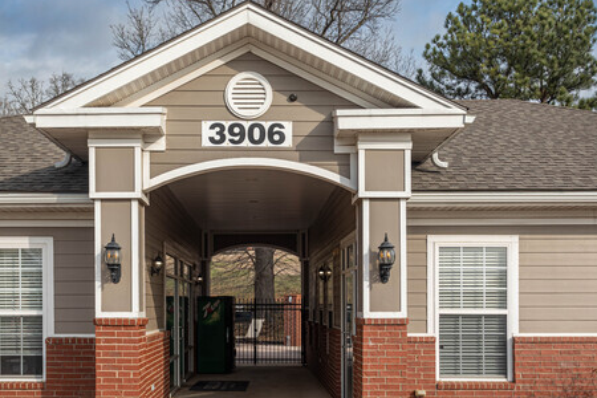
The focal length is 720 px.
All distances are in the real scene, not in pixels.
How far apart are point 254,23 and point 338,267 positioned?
16.4 ft

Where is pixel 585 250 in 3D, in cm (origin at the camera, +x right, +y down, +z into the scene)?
(365, 66, 948)

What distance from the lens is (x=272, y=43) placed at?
845cm

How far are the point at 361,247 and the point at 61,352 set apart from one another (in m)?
4.07

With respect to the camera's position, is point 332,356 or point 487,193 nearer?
point 487,193

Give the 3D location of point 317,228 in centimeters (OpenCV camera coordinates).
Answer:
(41, 65, 1571)

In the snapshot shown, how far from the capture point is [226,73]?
857cm

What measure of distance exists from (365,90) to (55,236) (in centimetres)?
435

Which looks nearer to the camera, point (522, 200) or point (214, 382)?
point (522, 200)

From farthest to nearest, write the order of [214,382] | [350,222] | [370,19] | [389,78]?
[370,19] > [214,382] > [350,222] > [389,78]

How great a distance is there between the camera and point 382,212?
8.34m

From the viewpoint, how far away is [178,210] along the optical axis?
517 inches

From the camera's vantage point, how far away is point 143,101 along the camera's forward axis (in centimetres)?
847

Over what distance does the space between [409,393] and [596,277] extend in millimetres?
2826

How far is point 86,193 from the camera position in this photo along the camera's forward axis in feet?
29.9

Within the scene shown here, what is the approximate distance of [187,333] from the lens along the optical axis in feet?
49.5

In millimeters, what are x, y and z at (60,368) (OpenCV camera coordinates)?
(-3049, 2166, 9031)

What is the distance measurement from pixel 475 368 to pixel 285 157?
3631mm

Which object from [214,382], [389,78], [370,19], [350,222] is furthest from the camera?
[370,19]

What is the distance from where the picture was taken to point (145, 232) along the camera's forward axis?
9347 millimetres

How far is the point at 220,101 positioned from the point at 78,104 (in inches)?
64.2

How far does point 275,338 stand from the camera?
2832cm

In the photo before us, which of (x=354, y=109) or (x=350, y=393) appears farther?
(x=350, y=393)
